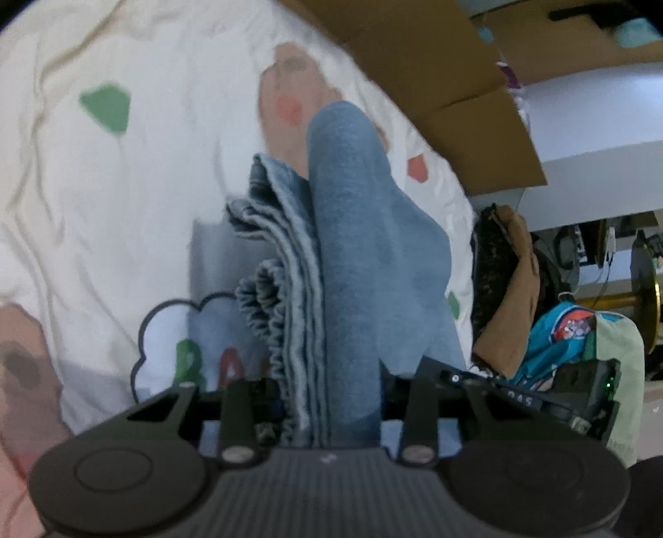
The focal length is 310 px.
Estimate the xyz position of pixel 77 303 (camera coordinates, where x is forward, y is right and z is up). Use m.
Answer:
(0.123, -0.134, -0.010)

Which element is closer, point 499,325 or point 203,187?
point 203,187

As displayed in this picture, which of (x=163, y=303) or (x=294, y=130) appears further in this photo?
(x=294, y=130)

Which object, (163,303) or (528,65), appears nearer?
(163,303)

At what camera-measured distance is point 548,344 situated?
1.596 ft

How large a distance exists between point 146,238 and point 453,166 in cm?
56.8

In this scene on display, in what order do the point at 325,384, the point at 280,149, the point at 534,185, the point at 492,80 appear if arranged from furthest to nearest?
1. the point at 534,185
2. the point at 492,80
3. the point at 280,149
4. the point at 325,384

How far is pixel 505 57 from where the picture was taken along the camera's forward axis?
1.275 feet

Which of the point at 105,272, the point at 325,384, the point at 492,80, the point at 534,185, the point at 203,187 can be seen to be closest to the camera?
the point at 325,384

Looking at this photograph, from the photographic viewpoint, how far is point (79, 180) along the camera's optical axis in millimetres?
131

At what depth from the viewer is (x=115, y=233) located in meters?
0.141

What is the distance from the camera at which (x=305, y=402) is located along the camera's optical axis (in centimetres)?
10.3

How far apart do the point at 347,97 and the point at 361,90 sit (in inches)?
2.00

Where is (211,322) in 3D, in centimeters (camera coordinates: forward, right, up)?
(17.8, -7.1, -2.2)

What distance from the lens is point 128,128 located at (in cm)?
15.4

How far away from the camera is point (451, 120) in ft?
1.497

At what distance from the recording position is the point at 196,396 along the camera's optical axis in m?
0.086

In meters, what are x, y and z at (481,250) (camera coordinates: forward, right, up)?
(0.533, 0.295, 0.068)

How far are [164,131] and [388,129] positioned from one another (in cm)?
30.3

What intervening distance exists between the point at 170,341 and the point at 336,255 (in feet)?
0.386

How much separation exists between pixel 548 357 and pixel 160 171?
661mm

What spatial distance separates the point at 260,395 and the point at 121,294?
107 mm

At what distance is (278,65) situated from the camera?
260mm
